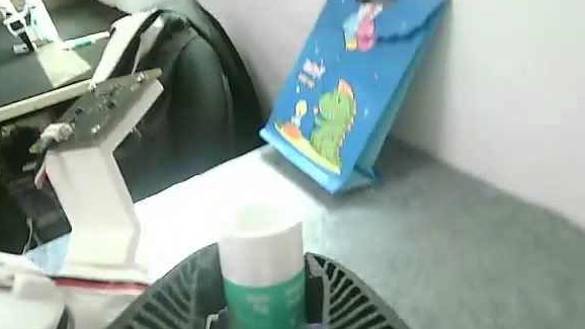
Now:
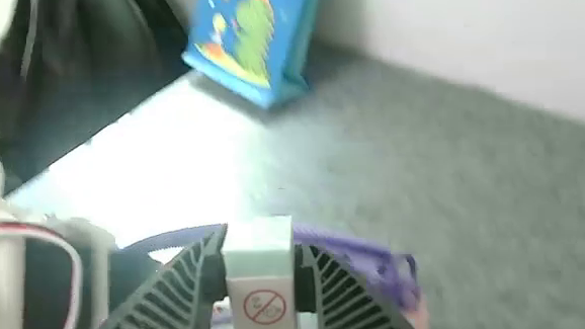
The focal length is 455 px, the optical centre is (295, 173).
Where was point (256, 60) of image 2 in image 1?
[331, 146]
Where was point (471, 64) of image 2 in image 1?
[545, 187]
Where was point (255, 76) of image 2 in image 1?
[327, 161]
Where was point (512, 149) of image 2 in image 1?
[584, 281]
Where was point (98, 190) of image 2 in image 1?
[158, 242]
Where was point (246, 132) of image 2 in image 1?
[309, 212]
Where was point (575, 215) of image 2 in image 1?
out of view
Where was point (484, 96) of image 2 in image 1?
[556, 221]
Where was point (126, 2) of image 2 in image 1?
[217, 76]
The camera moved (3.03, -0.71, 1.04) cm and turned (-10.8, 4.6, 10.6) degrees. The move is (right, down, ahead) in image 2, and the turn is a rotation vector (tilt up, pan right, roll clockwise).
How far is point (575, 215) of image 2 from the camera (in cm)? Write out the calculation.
Same point in image 1: out of view, so can't triangulate
Depth ~ 39.1 cm
